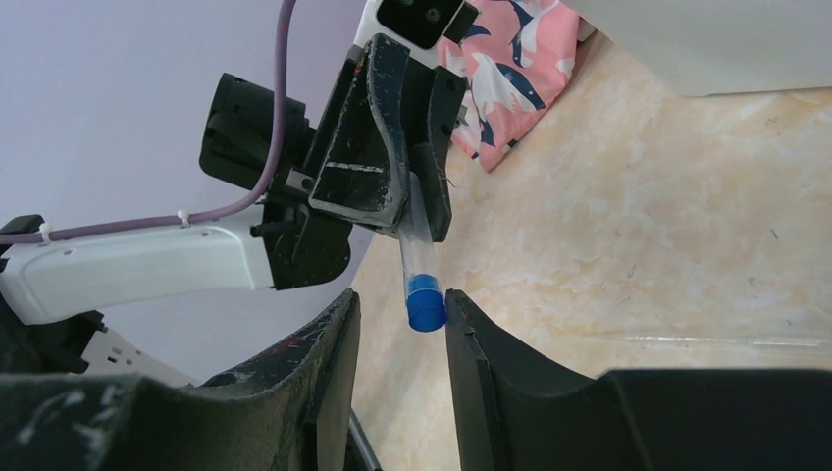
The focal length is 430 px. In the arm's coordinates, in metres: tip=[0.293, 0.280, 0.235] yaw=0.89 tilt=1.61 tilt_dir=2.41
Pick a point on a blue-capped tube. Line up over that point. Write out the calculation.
Blue-capped tube: pixel (423, 293)
Spot straight below the gripper: (706, 431)
Gap right in the image ≈ 0.010 m, after correcting for the viewing angle (in raw pixels, the point is left of the landing spot)
Gap up in the image ≈ -0.005 m, after correcting for the viewing angle (in raw pixels, the point is above the landing spot)
Image right, in the arm's axes = (cos(yaw), sin(yaw)) = (cos(0.89), sin(0.89)) = (0.629, 0.777)
Image up, in the arm's axes = (-sin(yaw), cos(yaw)) = (-0.777, 0.629)
Move = gap right × image right + gap up × image up = 0.010 × (0.629, 0.777) + (-0.005) × (-0.777, 0.629) = (0.010, 0.005) m
Goal = tip + move = (0.293, 0.280) + (0.010, 0.005) = (0.303, 0.285) m
Distance to move = √(0.010² + 0.005²) = 0.011 m
Lined up already (within 0.02 m)? 0.011 < 0.02, so yes
